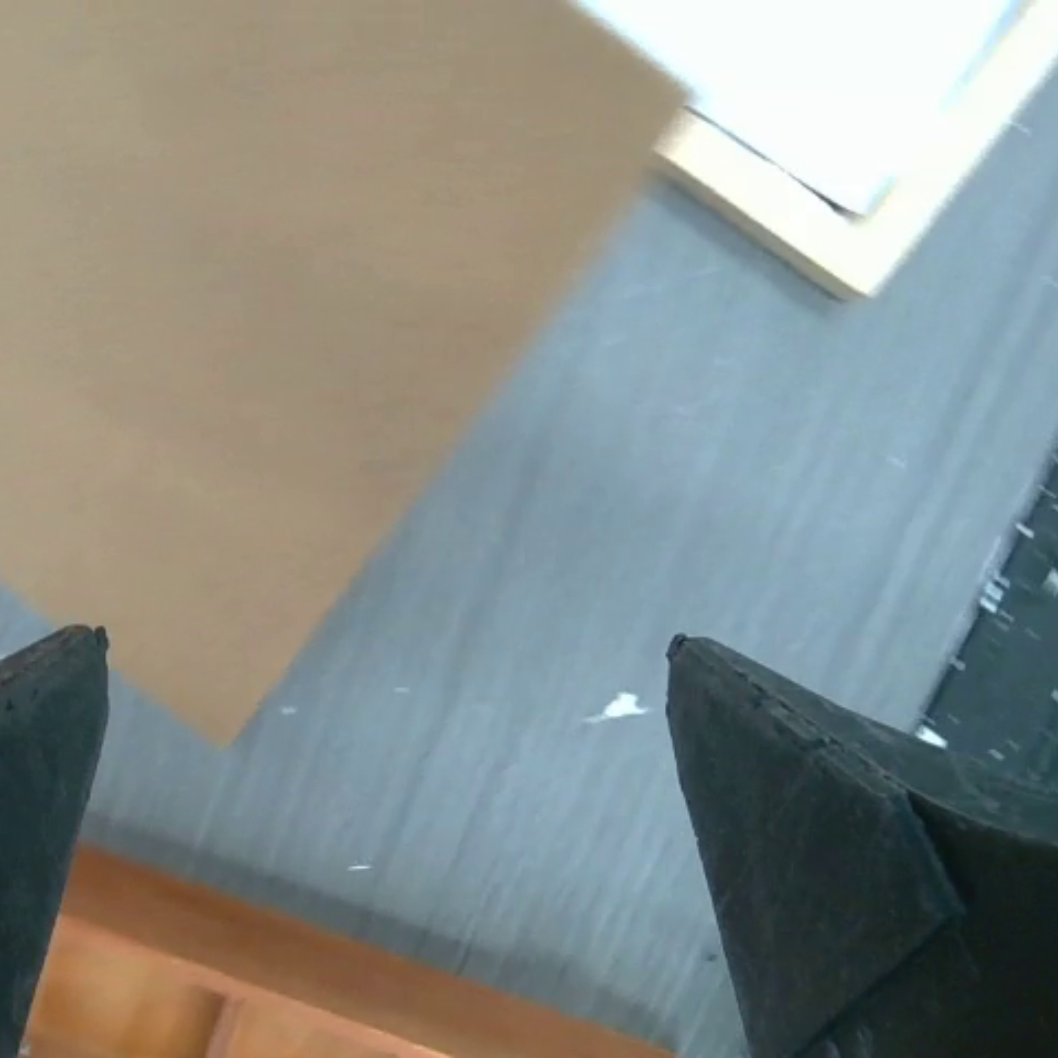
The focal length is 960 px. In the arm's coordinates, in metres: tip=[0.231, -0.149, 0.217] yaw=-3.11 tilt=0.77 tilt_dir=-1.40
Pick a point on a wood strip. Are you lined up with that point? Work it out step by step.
Wood strip: pixel (254, 953)
Spot straight below the gripper: (466, 522)
Error right in the picture ~ -0.074 m
Error up in the picture ~ -0.158 m
Picture right, in the arm's axes = (cos(yaw), sin(yaw)) = (cos(-3.11), sin(-3.11)) = (-1.000, -0.032)
Picture up, in the arm's axes = (-sin(yaw), cos(yaw)) = (0.032, -1.000)
Move = error right * picture right + error up * picture up = -0.074 * (-1.000, -0.032) + (-0.158) * (0.032, -1.000) = (0.069, 0.160) m
Target = tip + move = (0.231, -0.149) + (0.069, 0.160) = (0.300, 0.011) m
Length of the move = sqrt(0.069**2 + 0.160**2) = 0.174 m
Lined up (within 0.02 m)? 0.174 >= 0.02, so no
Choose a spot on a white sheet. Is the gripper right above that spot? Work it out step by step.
White sheet: pixel (825, 78)
Spot straight below the gripper: (466, 522)
Error right in the picture ~ 0.118 m
Error up in the picture ~ 0.150 m
Picture right, in the arm's axes = (cos(yaw), sin(yaw)) = (cos(-3.11), sin(-3.11)) = (-1.000, -0.032)
Picture up, in the arm's axes = (-sin(yaw), cos(yaw)) = (0.032, -1.000)
Move = error right * picture right + error up * picture up = 0.118 * (-1.000, -0.032) + 0.150 * (0.032, -1.000) = (-0.113, -0.154) m
Target = tip + move = (0.231, -0.149) + (-0.113, -0.154) = (0.118, -0.303) m
Length of the move = sqrt((-0.113)**2 + (-0.154)**2) = 0.191 m
Lined up (within 0.02 m)? 0.191 >= 0.02, so no
